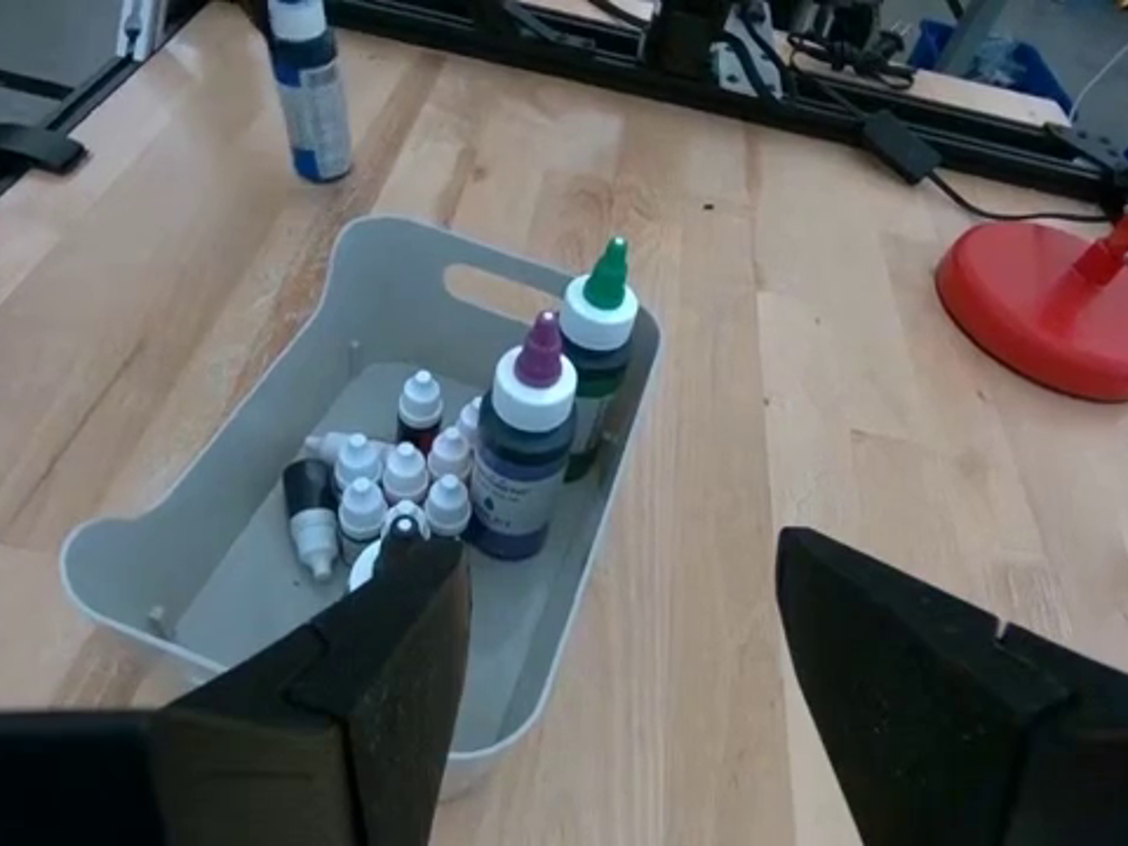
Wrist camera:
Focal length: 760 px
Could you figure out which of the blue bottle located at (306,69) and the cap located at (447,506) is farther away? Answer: the blue bottle
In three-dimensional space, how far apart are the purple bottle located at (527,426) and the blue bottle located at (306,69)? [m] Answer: 0.256 m
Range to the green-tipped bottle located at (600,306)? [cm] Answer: 26.8 cm
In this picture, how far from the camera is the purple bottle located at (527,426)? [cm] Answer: 25.4 cm
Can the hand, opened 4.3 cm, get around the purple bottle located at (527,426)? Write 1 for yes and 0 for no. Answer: 1
